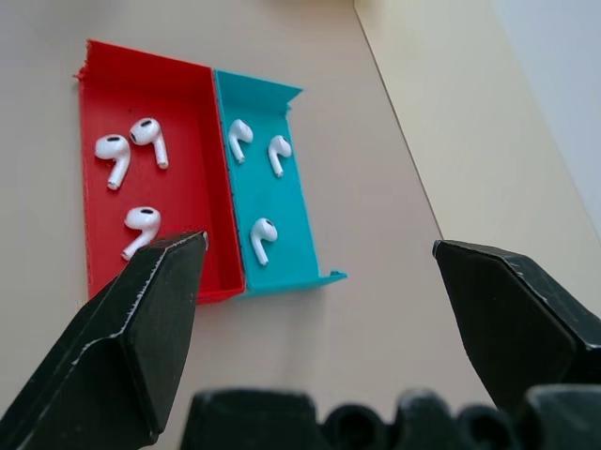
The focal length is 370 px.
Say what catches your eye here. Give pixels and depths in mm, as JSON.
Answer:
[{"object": "red tray", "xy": [192, 202], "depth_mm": 240}]

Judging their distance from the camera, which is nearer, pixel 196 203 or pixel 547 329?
pixel 547 329

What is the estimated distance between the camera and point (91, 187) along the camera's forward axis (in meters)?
0.21

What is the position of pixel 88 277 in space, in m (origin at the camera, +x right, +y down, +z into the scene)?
(-0.109, 0.029, 0.193)

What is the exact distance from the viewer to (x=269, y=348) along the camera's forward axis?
23.3 centimetres

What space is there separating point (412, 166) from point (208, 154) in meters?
0.23

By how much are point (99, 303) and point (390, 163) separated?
1.131ft

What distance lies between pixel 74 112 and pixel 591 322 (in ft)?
0.85

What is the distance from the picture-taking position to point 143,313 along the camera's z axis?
0.206 ft

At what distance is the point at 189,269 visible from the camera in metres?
0.09

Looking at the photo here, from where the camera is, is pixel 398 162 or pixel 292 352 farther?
pixel 398 162

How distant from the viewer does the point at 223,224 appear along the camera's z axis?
22.6 cm

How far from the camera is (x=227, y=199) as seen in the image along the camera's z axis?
22.1 cm

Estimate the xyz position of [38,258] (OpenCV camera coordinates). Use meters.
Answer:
(-0.130, 0.018, 0.185)

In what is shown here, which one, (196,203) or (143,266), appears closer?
(143,266)

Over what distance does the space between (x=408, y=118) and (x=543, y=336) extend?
15.37 inches

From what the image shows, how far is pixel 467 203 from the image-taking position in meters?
0.42

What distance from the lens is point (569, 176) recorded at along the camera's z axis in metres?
0.60
